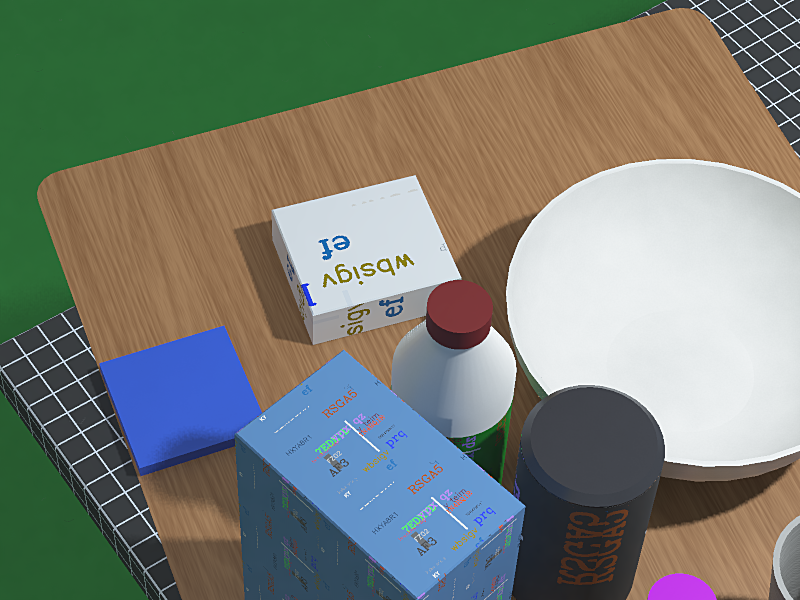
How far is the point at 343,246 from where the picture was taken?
43.49 inches

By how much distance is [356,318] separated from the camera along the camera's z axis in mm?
1092

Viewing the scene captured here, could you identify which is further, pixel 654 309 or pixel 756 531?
pixel 654 309

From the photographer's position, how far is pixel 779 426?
106.3 centimetres

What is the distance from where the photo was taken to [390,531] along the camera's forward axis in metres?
0.838

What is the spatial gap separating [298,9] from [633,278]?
4.667 feet

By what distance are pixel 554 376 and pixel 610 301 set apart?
0.069 meters

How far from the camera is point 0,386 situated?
110.4cm

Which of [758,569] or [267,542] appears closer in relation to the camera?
[267,542]

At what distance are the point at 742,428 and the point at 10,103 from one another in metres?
1.479

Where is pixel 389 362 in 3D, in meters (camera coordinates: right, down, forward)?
(-0.006, 0.034, 1.094)

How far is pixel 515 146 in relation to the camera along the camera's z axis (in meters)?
1.189

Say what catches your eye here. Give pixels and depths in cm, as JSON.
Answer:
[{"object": "tile", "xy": [180, 399], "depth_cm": 106.6}, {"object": "box", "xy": [362, 257], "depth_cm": 110.0}]

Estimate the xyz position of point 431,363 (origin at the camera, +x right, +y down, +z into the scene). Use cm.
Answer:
(1.4, 2.9, 93.3)

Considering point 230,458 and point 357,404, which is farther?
point 230,458

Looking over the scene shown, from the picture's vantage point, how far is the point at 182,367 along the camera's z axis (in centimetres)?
107.8

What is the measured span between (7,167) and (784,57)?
1.273 meters

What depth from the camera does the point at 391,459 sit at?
2.818 ft
